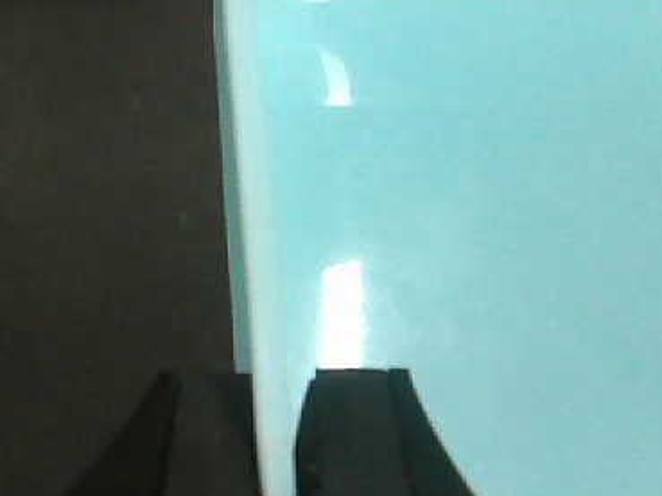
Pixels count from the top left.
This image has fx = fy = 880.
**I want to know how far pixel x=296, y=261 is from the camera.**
22 centimeters.

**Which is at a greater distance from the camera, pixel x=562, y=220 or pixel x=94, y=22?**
Pixel x=94, y=22.

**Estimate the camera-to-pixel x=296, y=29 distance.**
23 centimeters.

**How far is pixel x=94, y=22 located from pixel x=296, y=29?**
49 centimeters.

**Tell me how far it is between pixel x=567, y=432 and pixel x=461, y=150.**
7 centimeters.

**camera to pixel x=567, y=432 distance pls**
21 centimeters.

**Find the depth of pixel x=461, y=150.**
23 centimeters.

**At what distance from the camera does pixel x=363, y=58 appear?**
23 centimeters.

